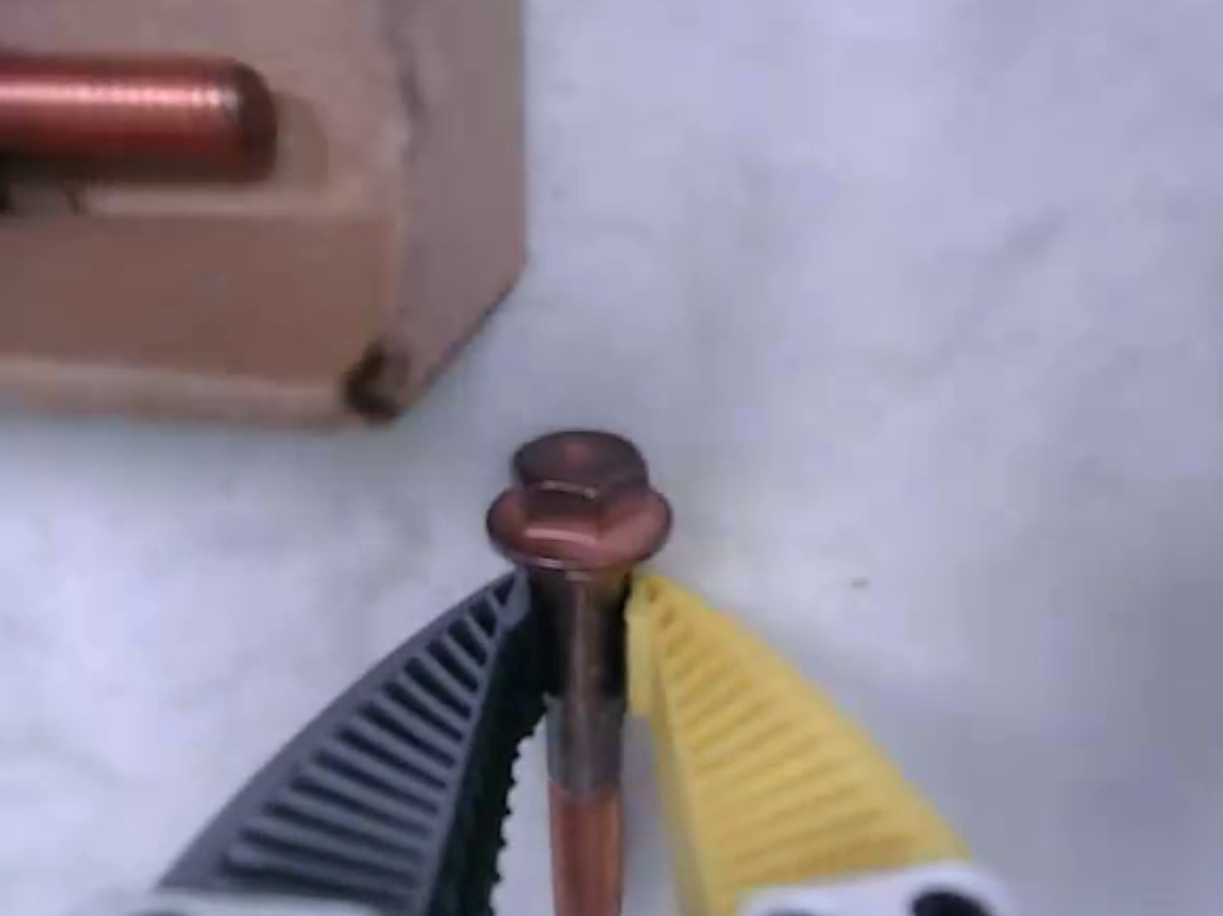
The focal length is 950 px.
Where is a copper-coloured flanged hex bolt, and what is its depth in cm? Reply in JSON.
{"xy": [582, 515], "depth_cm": 10.5}
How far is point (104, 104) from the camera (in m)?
0.112
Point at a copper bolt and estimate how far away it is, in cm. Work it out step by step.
Position in the image: (189, 113)
Endpoints: (111, 162), (118, 58)
Apparent size = sqrt((118 - 111)^2 + (162 - 58)^2) = 104 px
True size ≈ 1.2 cm
Depth = focal length * true size / apparent size = 950 * 1.2 / 104 = 11.0 cm
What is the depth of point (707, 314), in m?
0.121
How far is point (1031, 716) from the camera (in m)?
0.135
